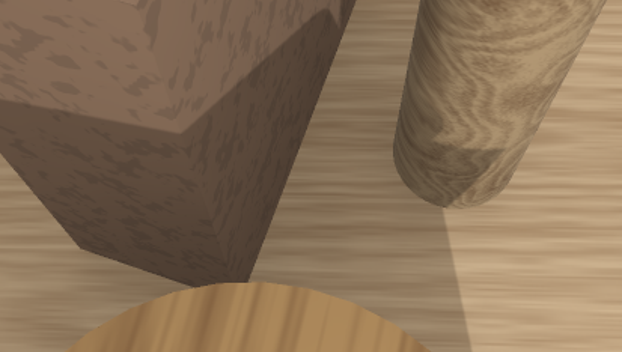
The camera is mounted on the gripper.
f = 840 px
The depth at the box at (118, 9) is 6.6 cm.
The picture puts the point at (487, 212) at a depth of 15.4 cm.
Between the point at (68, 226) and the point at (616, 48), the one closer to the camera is the point at (68, 226).
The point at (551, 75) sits 11.2 cm from the camera.
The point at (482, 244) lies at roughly 15.1 cm from the camera.
